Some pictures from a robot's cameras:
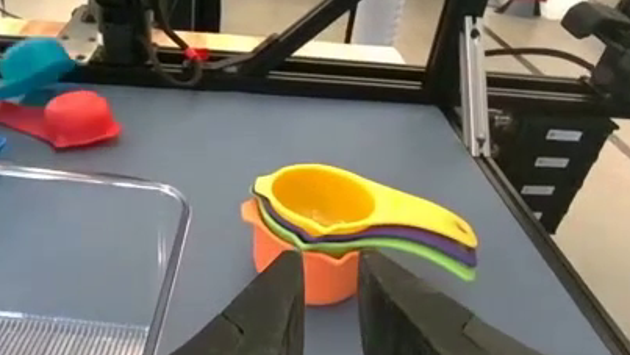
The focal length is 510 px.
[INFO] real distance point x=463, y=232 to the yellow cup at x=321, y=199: 9 centimeters
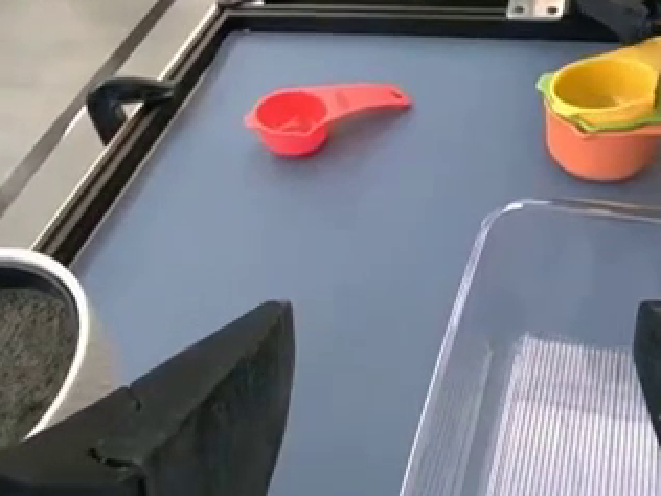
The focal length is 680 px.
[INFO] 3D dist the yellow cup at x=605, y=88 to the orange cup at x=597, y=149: 4 centimeters
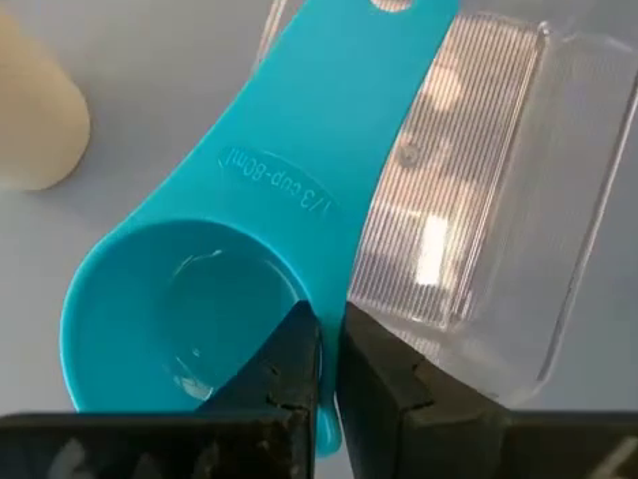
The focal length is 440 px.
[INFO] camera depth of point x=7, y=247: 31 centimeters
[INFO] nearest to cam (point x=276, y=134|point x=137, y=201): point x=276, y=134
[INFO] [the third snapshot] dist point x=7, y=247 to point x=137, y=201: 11 centimeters
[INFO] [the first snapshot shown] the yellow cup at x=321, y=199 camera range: 34 centimeters
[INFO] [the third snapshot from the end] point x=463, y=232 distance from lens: 31 centimeters
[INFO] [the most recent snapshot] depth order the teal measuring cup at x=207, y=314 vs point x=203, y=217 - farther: the teal measuring cup at x=207, y=314
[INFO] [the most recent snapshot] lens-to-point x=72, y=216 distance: 31 centimeters
